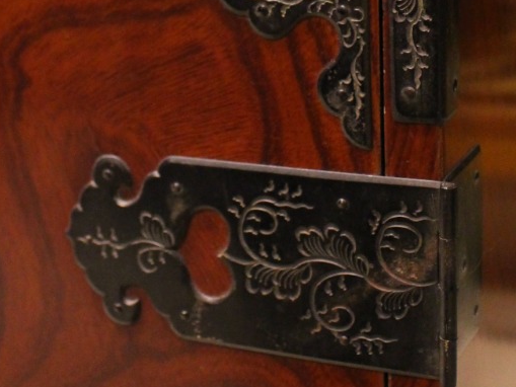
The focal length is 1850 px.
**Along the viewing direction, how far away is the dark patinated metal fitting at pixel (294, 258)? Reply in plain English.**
Approximately 25.1 in.

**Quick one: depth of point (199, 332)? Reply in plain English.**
26.0 in from the camera.

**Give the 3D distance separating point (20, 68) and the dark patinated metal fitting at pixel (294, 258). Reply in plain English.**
About 5.0 in.

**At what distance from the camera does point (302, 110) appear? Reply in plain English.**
Maybe 24.9 in.

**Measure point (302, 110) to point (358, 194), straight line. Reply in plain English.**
approx 1.3 in

